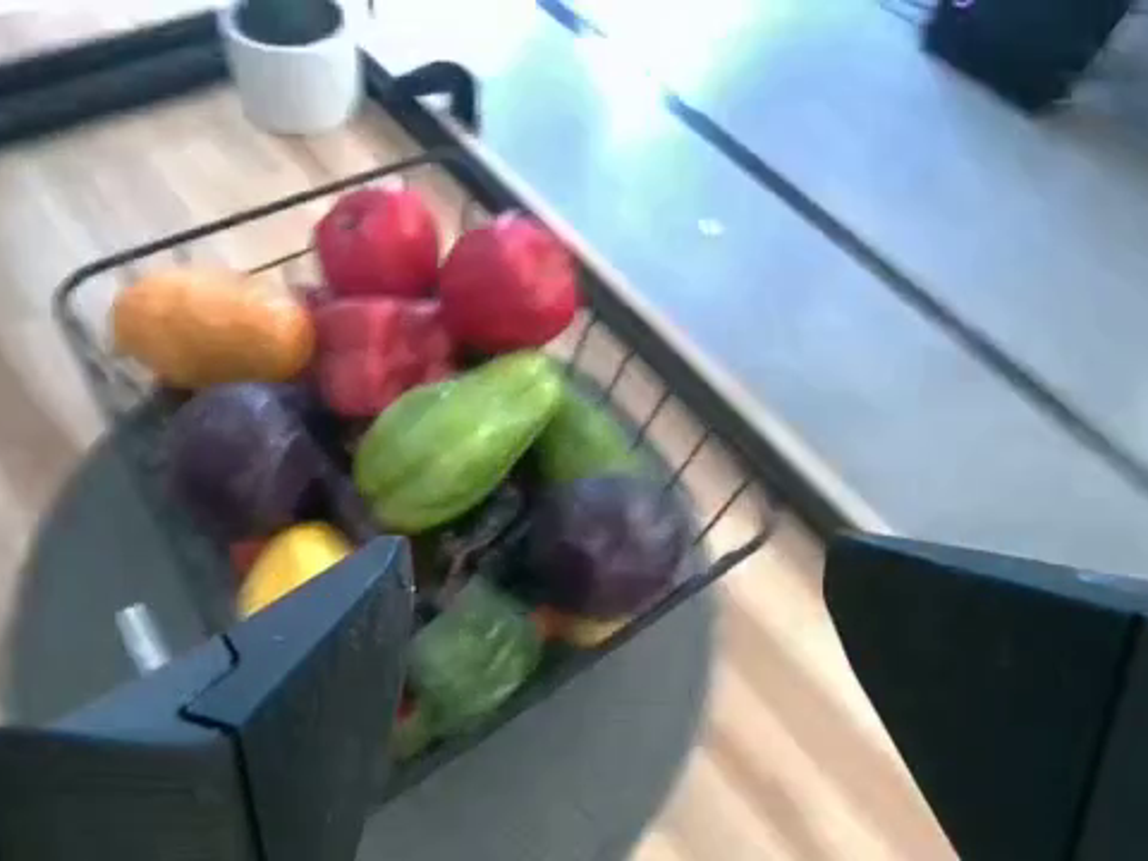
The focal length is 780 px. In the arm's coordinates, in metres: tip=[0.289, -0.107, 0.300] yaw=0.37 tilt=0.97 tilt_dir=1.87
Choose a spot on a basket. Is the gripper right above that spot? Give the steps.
Basket: pixel (92, 271)
Spot straight below the gripper: (502, 845)
Gap right in the picture: about -0.211 m
Gap up in the picture: about 0.223 m
Picture right, in the arm's axes = (cos(yaw), sin(yaw)) = (cos(0.37), sin(0.37)) = (0.932, 0.362)
Picture up, in the arm's axes = (-sin(yaw), cos(yaw)) = (-0.362, 0.932)
Move = gap right * picture right + gap up * picture up = -0.211 * (0.932, 0.362) + 0.223 * (-0.362, 0.932) = (-0.277, 0.131) m
Goal = tip + move = (0.289, -0.107) + (-0.277, 0.131) = (0.012, 0.024) m
Distance to move = sqrt((-0.277)^2 + 0.131^2) = 0.306 m
Lined up (within 0.02 m)? 0.306 >= 0.02, so no
